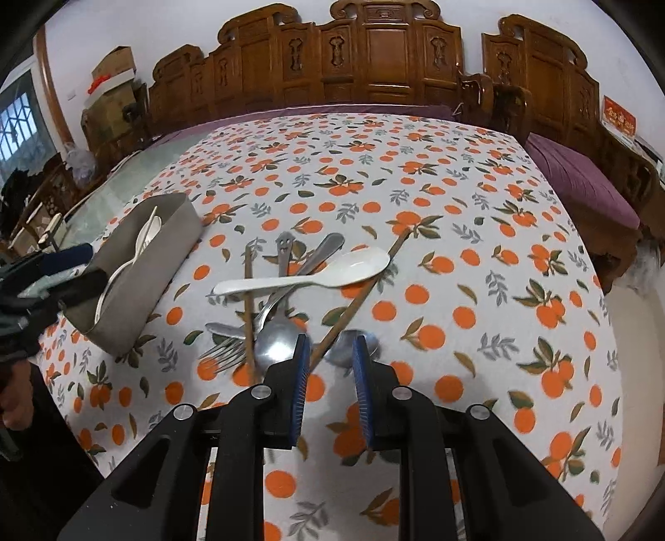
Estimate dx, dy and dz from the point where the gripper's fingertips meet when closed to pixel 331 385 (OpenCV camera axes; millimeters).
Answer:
(-1, 37, 41)

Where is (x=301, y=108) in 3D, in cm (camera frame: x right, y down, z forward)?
(-14.0, -83.1, 102.9)

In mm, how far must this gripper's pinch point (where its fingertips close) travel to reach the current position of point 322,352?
58

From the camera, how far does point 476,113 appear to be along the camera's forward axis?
0.508 metres

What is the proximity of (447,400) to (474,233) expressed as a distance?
0.182 m

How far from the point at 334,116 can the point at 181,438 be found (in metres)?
0.675

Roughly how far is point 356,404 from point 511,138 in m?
0.660

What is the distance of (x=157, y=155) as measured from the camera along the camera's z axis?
0.651m

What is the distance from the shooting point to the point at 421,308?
0.200 m

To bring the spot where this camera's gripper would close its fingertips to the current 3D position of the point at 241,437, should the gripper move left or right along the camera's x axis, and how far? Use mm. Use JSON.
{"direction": "left", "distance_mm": 25}

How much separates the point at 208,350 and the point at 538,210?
43.5 centimetres

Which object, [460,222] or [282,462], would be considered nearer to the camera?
[282,462]

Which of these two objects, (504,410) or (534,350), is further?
(534,350)

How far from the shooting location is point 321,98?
1.052 metres

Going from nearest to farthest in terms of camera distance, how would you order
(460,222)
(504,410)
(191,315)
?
(504,410) < (191,315) < (460,222)

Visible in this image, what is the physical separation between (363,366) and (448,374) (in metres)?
0.102

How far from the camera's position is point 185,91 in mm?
1171

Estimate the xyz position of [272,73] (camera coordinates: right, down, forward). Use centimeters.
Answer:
(-31.7, -111.4, 101.9)

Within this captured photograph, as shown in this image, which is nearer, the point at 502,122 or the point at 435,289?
the point at 435,289

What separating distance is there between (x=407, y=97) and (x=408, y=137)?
790 millimetres

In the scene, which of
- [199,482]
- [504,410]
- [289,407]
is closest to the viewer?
[199,482]

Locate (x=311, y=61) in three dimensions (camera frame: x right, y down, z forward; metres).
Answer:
(-0.098, -1.102, 0.934)

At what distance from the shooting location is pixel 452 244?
23.9 cm

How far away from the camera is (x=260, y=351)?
0.185 metres

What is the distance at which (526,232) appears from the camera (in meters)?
0.240

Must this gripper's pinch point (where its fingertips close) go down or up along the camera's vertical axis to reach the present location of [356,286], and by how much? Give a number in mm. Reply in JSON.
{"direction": "up", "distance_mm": 32}

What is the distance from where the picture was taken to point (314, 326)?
0.202 metres
